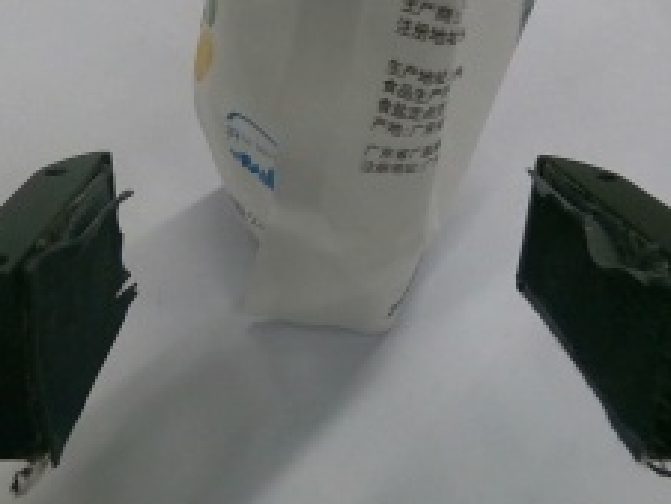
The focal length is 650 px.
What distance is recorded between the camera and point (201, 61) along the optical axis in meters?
0.105

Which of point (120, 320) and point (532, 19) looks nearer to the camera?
point (120, 320)

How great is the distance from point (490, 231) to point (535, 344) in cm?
3.0

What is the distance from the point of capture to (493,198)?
0.562 ft

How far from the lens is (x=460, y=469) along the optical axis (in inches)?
5.15

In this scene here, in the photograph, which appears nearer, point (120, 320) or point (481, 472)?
point (120, 320)

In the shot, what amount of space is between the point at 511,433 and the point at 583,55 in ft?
0.438

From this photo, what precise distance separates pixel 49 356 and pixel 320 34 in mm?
53

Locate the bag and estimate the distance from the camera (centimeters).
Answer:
[365, 82], 8.7 centimeters

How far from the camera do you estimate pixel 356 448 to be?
128 mm

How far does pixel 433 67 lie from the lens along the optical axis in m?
0.084

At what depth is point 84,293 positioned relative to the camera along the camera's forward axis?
0.281 feet

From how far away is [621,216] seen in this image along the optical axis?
0.284 ft

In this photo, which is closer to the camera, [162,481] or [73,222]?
[73,222]

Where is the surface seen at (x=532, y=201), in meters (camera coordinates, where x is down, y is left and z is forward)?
(-0.008, -0.030, 0.103)

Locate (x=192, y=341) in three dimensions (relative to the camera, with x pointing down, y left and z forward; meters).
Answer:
(0.018, 0.030, 0.132)

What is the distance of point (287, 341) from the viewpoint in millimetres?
137
